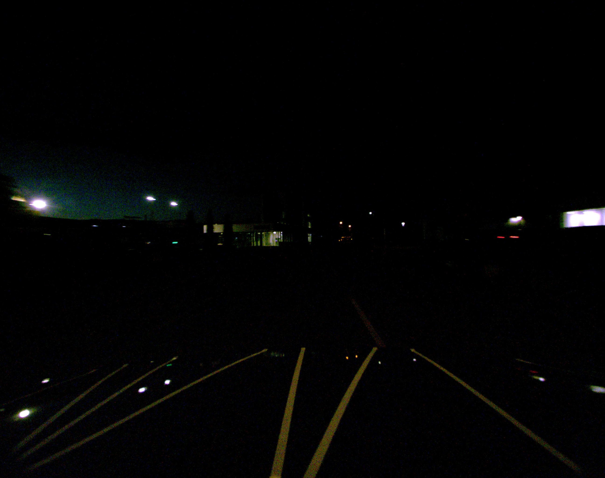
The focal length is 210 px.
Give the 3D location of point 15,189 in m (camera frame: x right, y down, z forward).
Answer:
(-21.84, -3.93, 16.08)

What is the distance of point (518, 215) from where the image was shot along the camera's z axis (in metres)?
39.1

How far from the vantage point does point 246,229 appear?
4307 cm

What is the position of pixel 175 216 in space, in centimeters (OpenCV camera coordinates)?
(-2163, -421, 3576)

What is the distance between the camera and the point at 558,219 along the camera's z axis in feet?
75.5

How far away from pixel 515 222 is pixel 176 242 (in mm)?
46186

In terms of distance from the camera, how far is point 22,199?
15.9 metres

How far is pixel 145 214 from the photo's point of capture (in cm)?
6387

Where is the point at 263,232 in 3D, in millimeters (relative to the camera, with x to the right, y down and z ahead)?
(-8829, -1881, 47059)

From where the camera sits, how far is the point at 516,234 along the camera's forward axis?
55.3 feet

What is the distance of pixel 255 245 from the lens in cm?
4530

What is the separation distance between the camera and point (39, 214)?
37.7 meters

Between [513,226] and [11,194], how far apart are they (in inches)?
2184

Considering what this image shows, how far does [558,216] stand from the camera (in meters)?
23.0
